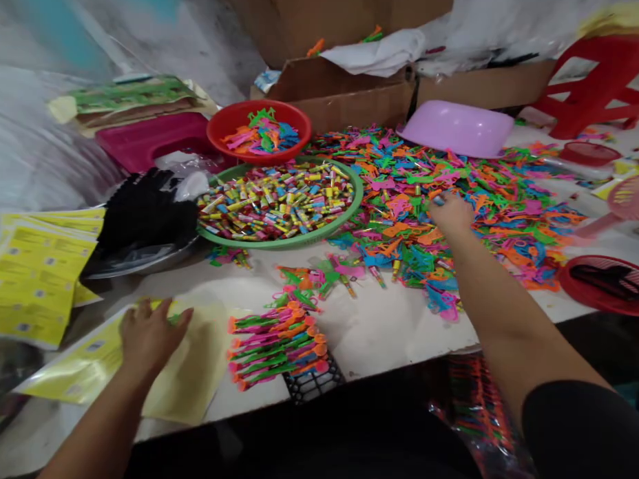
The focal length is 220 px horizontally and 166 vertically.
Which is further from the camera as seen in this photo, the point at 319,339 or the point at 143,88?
the point at 143,88

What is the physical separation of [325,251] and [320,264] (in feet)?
0.17

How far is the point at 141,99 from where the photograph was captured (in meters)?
0.48

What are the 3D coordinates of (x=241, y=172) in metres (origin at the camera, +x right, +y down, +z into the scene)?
(-0.188, -0.217, 0.554)

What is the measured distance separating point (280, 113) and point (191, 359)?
0.70m

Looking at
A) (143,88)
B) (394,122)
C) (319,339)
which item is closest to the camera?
(319,339)

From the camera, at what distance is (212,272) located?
1.693ft

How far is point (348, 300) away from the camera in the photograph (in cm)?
42.2

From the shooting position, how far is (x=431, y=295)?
1.263 ft

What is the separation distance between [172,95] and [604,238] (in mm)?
1000

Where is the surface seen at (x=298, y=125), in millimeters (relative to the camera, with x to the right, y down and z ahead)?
(-48, -360, 526)

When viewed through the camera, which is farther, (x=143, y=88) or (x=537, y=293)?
(x=143, y=88)

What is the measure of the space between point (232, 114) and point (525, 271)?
755 mm

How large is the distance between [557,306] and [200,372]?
0.64 metres

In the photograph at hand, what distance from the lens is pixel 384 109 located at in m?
0.68

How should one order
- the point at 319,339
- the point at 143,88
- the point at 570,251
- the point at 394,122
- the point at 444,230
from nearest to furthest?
1. the point at 319,339
2. the point at 444,230
3. the point at 570,251
4. the point at 143,88
5. the point at 394,122

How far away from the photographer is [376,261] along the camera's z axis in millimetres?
447

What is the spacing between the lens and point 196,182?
0.51 m

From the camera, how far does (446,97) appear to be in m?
0.66

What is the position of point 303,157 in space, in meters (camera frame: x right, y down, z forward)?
(-0.038, -0.283, 0.574)

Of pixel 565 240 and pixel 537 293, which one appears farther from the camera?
pixel 565 240

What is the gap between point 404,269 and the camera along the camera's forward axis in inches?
17.12

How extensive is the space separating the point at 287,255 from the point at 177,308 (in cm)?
25.6
